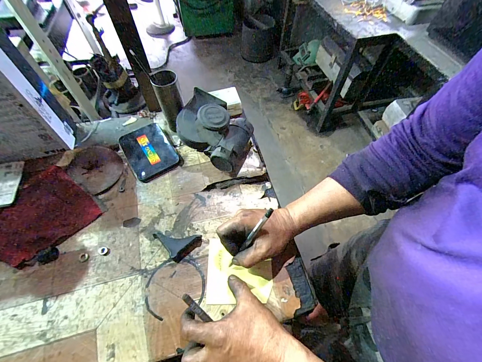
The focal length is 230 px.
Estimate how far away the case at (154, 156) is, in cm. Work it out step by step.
Endpoints: (138, 129), (162, 174)
Physical span ≈ 11.1 cm
Span in pixels = sqrt((162 - 138)^2 + (174 - 129)^2) = 51 px
Depth = focal length * physical span / span in pixels = 230 * 11.1 / 51 = 50.1 cm
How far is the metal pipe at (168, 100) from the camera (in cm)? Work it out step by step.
Endpoints: (156, 71), (176, 132)
Physical span ≈ 13.7 cm
Span in pixels = sqrt((176 - 156)^2 + (132 - 71)^2) = 64 px
Depth = focal length * physical span / span in pixels = 230 * 13.7 / 64 = 49.2 cm
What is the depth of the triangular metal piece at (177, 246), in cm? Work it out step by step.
Endpoints: (153, 236), (202, 240)
Physical span ≈ 8.3 cm
Span in pixels = sqrt((202 - 153)^2 + (240 - 236)^2) = 49 px
Depth = focal length * physical span / span in pixels = 230 * 8.3 / 49 = 39.0 cm
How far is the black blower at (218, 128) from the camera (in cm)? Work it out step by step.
Endpoints: (180, 110), (247, 154)
Physical span ≈ 16.3 cm
Span in pixels = sqrt((247 - 180)^2 + (154 - 110)^2) = 80 px
Depth = focal length * physical span / span in pixels = 230 * 16.3 / 80 = 46.9 cm
